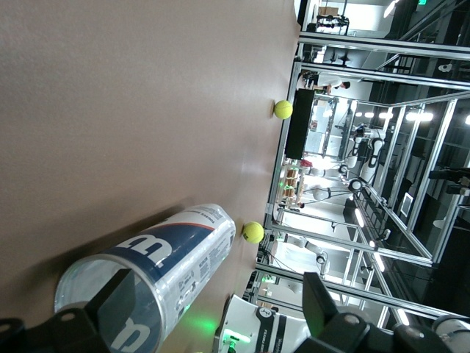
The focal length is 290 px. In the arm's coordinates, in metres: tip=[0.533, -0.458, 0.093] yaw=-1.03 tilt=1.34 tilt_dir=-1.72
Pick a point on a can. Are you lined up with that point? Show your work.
Can: at (165, 257)
Where the gripper would land if it went straight down: (119, 259)
Error right in the picture ≈ 0.017 m
Error up in the picture ≈ -0.017 m
Picture right, in the arm's axes = (cos(yaw), sin(yaw)) = (cos(-1.03), sin(-1.03)) = (0.515, -0.857)
Picture up, in the arm's axes = (-sin(yaw), cos(yaw)) = (0.857, 0.515)
Move = error right · picture right + error up · picture up = 0.017 · (0.515, -0.857) + (-0.017) · (0.857, 0.515) = (-0.006, -0.023) m
New position = tip + move = (0.533, -0.458) + (-0.006, -0.023) = (0.527, -0.481) m
Distance to move = √((-0.006)² + (-0.023)²) = 0.024 m
Lined up (within 0.02 m)? 0.024 ≥ 0.02, so no
